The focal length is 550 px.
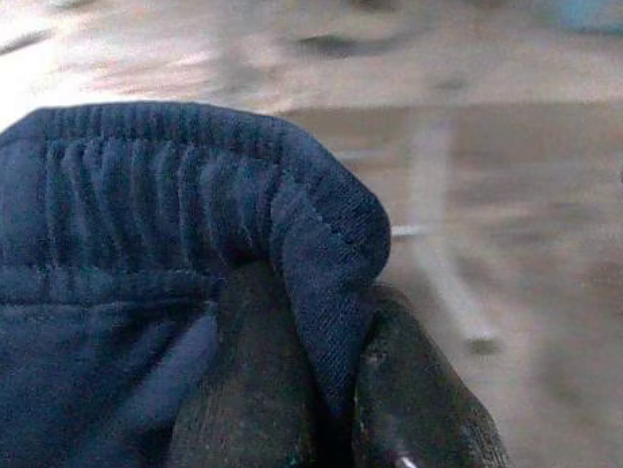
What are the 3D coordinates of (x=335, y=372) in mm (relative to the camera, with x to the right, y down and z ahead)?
(3, 17, 67)

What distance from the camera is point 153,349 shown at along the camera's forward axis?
103 millimetres

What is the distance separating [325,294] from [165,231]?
0.044 metres

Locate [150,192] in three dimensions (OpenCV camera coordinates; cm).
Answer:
(-3.0, -0.8, 10.2)

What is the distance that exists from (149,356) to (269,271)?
0.123 ft

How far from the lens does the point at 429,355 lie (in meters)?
0.065

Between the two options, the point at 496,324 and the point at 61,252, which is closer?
the point at 61,252

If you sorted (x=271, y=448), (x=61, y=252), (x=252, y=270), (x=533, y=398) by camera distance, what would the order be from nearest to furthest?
(x=271, y=448)
(x=252, y=270)
(x=61, y=252)
(x=533, y=398)

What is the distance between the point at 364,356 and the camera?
6.6 cm

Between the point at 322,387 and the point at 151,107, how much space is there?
0.064 m

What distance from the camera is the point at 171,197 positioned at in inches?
3.97

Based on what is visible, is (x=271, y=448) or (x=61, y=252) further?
(x=61, y=252)

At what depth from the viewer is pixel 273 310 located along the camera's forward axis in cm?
7.2

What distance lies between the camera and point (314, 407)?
61 millimetres

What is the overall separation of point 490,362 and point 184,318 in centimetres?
87.6

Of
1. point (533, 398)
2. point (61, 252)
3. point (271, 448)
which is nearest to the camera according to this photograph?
point (271, 448)

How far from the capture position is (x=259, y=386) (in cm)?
6.0

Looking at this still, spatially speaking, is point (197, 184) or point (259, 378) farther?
point (197, 184)

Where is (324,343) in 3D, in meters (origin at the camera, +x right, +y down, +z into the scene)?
(0.002, 0.014, 0.068)

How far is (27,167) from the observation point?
10.7 centimetres

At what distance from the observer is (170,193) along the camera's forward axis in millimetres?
101

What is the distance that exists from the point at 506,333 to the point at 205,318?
0.911m

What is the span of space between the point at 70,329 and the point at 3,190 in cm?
3.3
